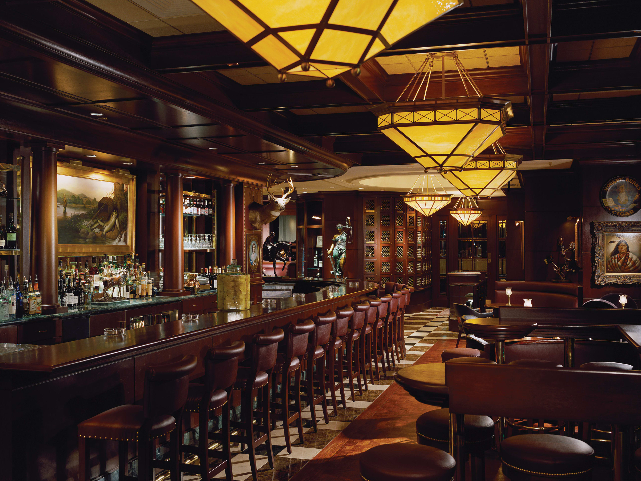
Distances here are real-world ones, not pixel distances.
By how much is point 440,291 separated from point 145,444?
1406 cm

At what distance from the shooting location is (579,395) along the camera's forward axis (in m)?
2.66

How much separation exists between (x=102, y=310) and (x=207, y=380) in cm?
295

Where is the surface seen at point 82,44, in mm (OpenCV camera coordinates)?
(-1556, -1281, 3598)

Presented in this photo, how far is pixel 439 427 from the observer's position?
318 cm

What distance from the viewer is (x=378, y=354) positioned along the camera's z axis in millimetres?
8055

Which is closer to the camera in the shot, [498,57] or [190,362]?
[190,362]

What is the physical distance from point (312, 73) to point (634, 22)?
234 cm

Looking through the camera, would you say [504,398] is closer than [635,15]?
Yes

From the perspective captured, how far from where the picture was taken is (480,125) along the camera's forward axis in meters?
3.76

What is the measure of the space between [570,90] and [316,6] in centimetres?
417

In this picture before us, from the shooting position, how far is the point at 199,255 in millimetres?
8930

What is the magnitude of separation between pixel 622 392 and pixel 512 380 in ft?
1.65

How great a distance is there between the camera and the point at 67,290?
5.96 meters

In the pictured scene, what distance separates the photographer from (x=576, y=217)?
1099 centimetres

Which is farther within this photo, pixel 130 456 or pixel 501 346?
pixel 501 346

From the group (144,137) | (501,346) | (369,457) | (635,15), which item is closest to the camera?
(369,457)

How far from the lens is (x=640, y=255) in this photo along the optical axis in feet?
30.5

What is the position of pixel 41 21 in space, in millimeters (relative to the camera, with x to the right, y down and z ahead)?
(-1672, -1316, 3305)

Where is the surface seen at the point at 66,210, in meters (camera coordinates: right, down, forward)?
(-2.97, -0.35, 6.44)

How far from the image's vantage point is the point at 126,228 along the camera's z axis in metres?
7.26

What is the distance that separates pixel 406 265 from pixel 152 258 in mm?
8534

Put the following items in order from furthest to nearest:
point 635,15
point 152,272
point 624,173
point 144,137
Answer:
1. point 624,173
2. point 152,272
3. point 144,137
4. point 635,15
